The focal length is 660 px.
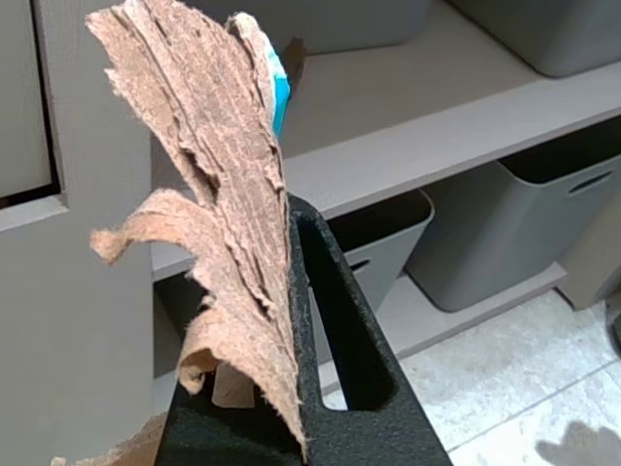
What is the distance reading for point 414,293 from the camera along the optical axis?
1038 mm

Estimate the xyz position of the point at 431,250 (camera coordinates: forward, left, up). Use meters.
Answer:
(0.970, -0.167, -0.025)

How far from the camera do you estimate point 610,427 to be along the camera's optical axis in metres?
1.012

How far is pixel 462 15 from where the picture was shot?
2.621 feet

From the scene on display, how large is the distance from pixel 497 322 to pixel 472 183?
33.0 cm

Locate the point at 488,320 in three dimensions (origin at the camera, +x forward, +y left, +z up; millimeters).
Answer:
(1087, -276, -140)

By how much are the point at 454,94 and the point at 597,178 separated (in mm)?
283

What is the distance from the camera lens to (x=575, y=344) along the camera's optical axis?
1089 mm

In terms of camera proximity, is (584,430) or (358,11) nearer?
(358,11)

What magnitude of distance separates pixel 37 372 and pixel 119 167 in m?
0.207

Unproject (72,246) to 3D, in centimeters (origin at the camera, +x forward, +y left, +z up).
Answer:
(39.7, 15.1, -0.8)

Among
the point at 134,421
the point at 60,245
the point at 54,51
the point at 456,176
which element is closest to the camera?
the point at 54,51

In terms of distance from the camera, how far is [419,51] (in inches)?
29.11

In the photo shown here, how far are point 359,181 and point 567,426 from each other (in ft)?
1.995

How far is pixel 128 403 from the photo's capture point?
23.32 inches

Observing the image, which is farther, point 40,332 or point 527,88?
point 527,88

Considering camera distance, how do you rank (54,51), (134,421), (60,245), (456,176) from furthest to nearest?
(456,176) → (134,421) → (60,245) → (54,51)

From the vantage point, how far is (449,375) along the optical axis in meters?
1.012

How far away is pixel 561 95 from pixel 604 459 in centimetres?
54.8

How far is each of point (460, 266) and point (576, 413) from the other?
11.74 inches

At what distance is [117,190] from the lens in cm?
38.3

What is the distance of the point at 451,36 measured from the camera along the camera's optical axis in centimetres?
76.9
